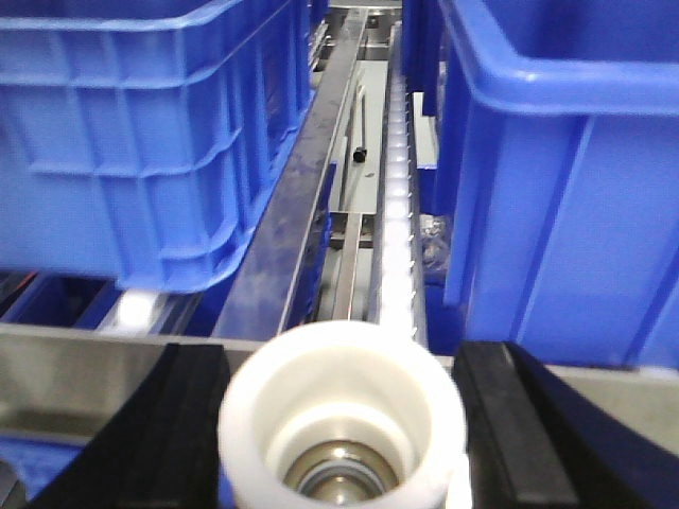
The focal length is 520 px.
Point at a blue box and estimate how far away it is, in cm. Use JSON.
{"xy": [152, 113], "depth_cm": 27.8}
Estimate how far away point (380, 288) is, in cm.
33.3
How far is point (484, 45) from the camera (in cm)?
21.9
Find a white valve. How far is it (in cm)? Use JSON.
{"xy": [343, 414], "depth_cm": 10.1}
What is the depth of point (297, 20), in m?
0.513
